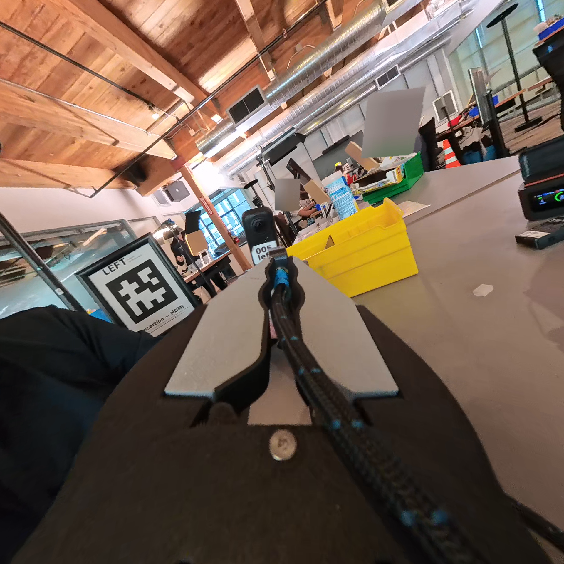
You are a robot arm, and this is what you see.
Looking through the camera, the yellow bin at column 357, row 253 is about 37.6 centimetres away.
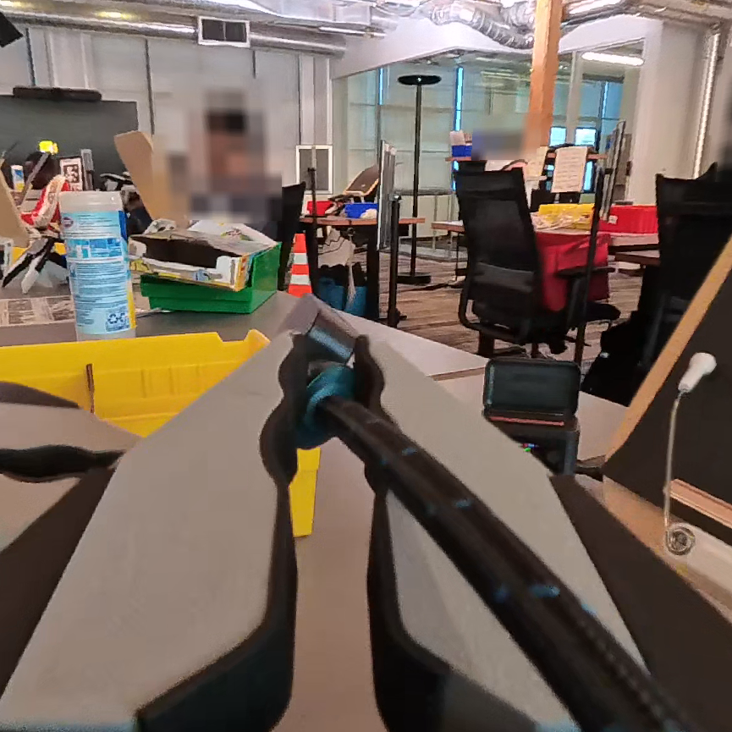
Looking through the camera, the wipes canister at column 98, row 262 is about 93.3 centimetres away.
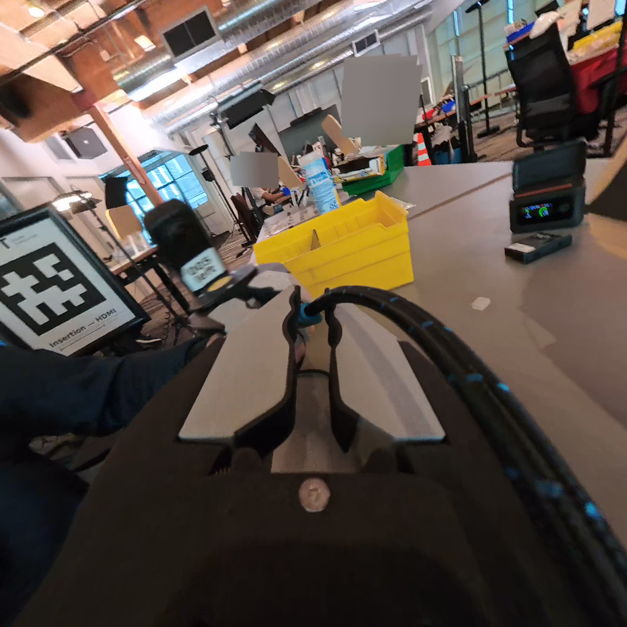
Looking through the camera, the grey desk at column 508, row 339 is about 24.4 centimetres away.
